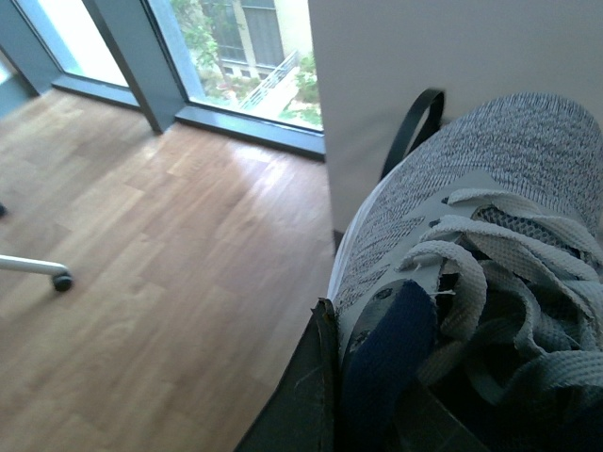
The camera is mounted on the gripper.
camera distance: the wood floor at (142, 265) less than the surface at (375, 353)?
no

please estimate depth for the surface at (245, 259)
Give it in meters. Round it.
Estimated at 1.02 m.

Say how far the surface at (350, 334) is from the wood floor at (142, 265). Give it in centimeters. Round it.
Somewhere around 107 cm.

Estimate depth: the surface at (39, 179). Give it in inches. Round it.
The depth is 53 in.

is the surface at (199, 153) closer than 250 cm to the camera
yes

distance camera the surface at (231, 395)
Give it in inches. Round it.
I'd estimate 31 in.

